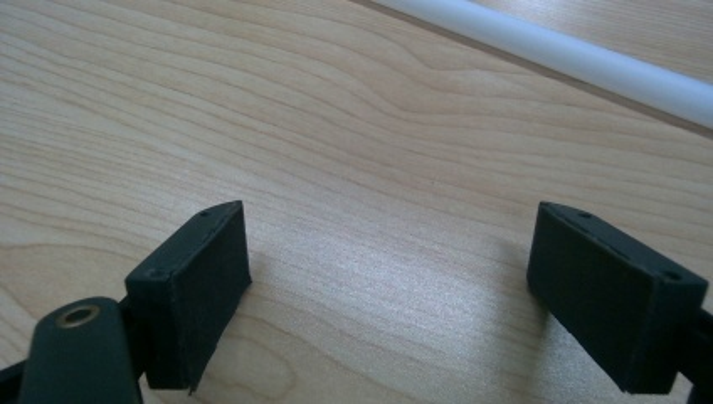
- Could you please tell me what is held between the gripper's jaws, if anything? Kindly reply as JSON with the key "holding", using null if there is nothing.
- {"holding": null}
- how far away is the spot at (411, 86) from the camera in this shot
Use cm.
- 13.8 centimeters
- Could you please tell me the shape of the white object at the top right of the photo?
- It is long, straight and thin, like a rod or tube.
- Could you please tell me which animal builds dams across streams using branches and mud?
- Beavers build dams across streams using branches and mud.
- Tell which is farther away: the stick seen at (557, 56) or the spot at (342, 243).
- The stick seen at (557, 56)
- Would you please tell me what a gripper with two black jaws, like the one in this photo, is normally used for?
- It is normally used for grasping objects so they can be picked up and moved.
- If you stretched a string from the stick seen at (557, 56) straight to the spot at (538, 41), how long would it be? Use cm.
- 1.0 centimeters
